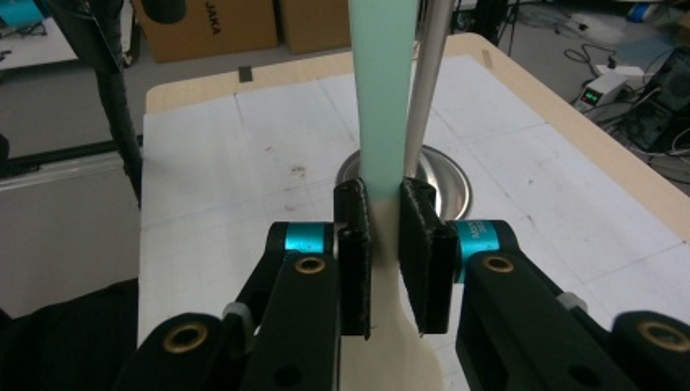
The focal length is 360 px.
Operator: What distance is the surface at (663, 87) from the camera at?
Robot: roughly 1275 mm
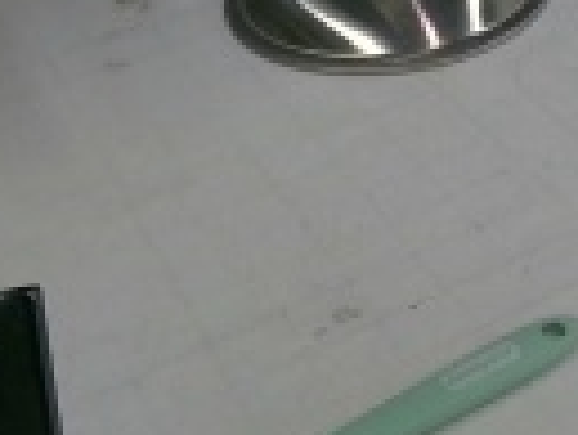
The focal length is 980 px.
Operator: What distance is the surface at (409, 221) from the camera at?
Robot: roughly 322 mm
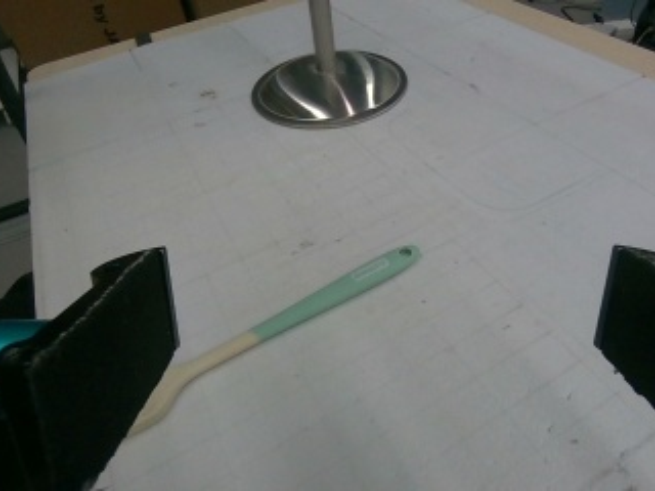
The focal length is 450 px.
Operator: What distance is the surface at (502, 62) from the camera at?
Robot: roughly 421 mm
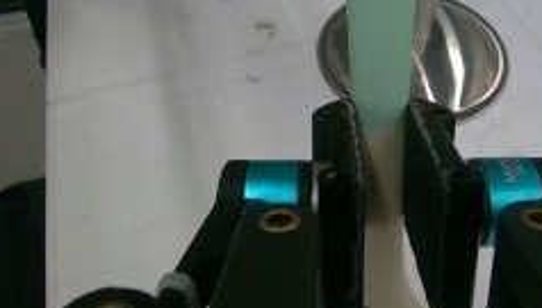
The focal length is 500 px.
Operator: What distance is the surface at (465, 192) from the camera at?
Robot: roughly 70 mm
